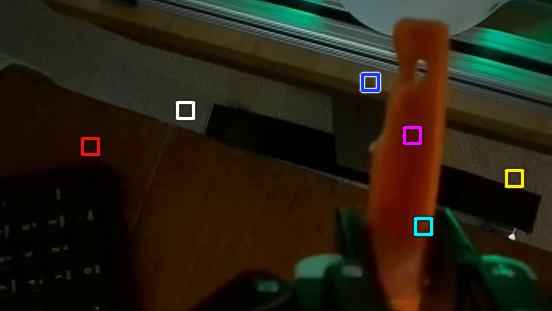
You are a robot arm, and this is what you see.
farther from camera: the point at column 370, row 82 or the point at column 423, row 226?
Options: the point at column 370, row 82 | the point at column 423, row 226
the point at column 370, row 82
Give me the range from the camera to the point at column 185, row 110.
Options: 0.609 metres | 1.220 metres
1.220 metres
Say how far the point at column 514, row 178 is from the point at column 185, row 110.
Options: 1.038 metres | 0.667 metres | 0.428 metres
0.667 metres
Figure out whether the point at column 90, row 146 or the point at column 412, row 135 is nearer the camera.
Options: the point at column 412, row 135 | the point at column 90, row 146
the point at column 412, row 135
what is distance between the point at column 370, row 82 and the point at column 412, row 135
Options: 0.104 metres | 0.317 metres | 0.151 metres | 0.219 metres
0.317 metres
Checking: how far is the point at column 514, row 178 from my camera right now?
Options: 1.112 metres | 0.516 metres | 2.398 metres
1.112 metres
